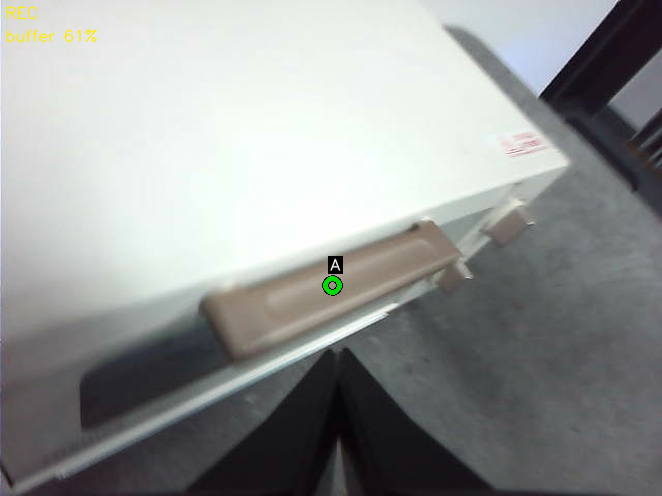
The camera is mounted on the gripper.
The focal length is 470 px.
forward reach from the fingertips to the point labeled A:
3 inches
